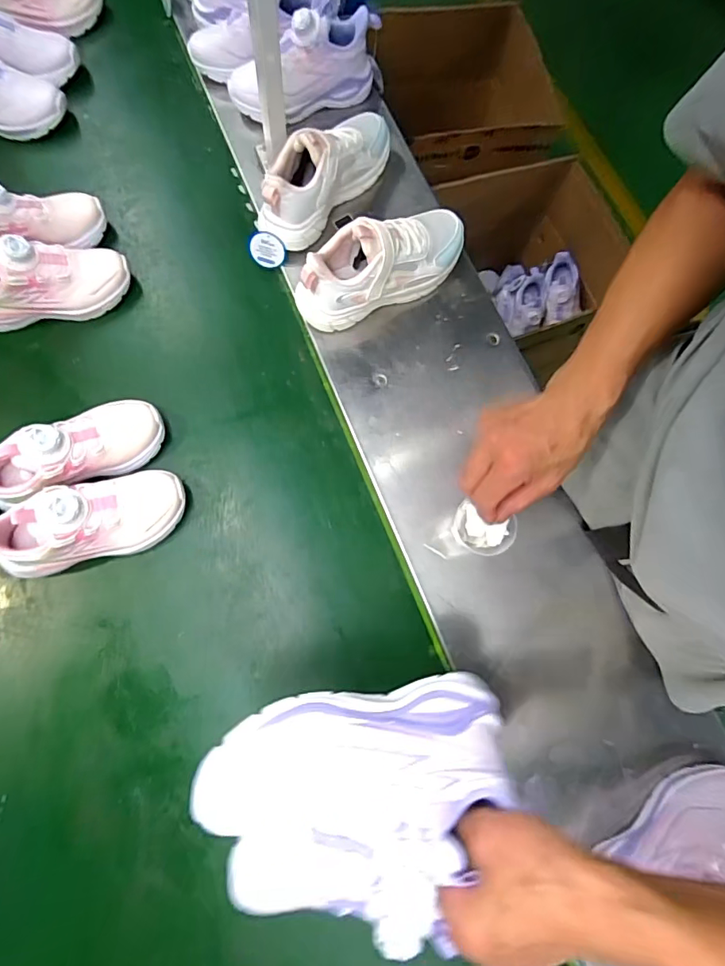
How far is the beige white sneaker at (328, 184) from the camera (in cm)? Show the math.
Edge pixels: (261, 231), (378, 114)
Physical size parallel to the image plane ≈ 20.9 cm
Size in pixels = √((378 − 261)² + (231 − 114)²) = 165 px
Focal length ≈ 500 px
Distance from the camera = focal length × physical size / size in pixels = 500 × 20.9 / 165 = 63.3 cm
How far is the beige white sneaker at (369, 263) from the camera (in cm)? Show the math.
Edge pixels: (294, 297), (464, 227)
Physical size parallel to the image plane ≈ 21.9 cm
Size in pixels = √((464 − 294)² + (297 − 227)²) = 184 px
Distance from the camera = focal length × physical size / size in pixels = 500 × 21.9 / 184 = 59.5 cm
